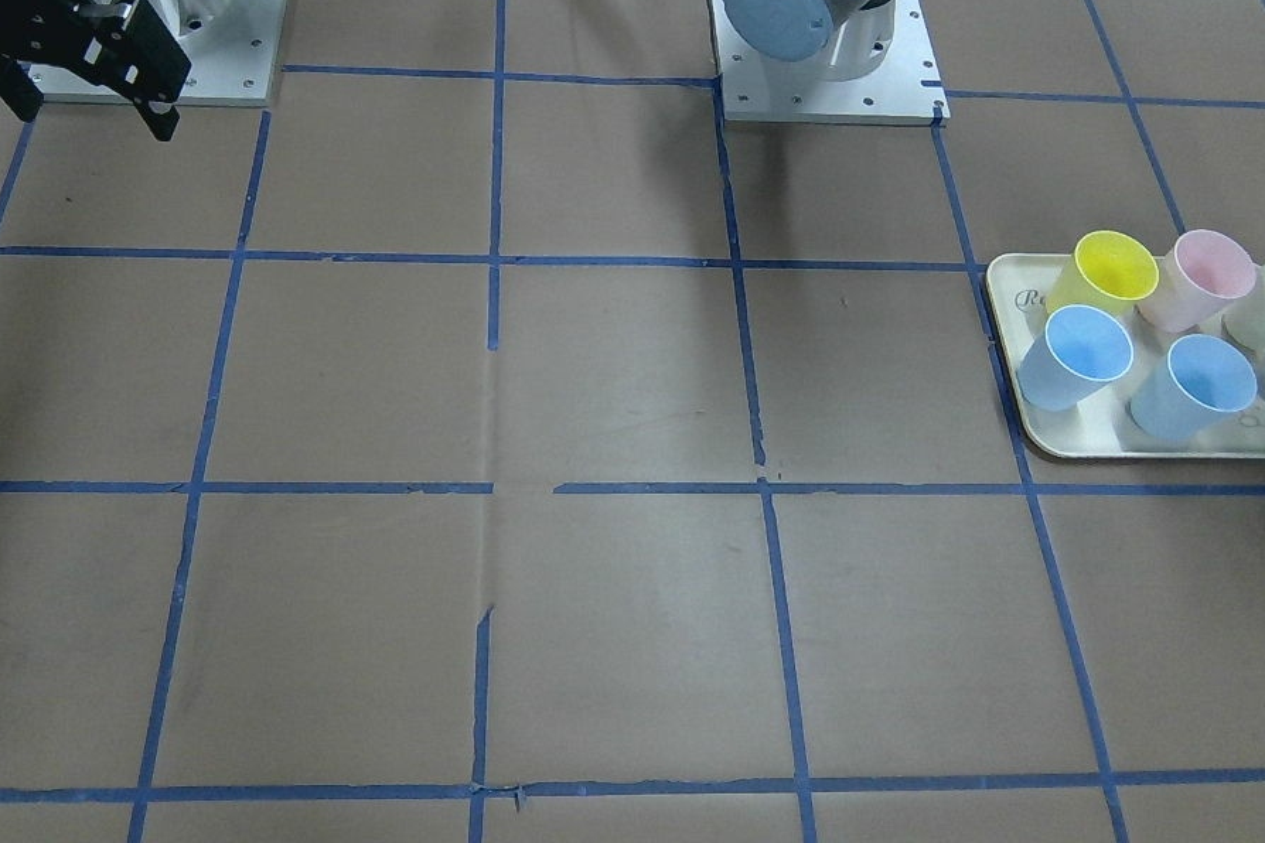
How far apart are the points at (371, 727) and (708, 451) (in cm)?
35.9
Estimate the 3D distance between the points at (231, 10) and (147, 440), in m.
0.507
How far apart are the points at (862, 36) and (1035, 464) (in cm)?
48.5
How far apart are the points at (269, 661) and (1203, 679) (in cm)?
74.9
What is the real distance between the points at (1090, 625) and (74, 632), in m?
0.820
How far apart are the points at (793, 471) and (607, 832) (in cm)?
33.2
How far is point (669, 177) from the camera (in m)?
1.030
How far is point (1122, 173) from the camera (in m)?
1.060
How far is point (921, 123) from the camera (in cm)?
108.3
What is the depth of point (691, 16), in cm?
114.7
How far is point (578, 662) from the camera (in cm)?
77.9
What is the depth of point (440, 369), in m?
0.908
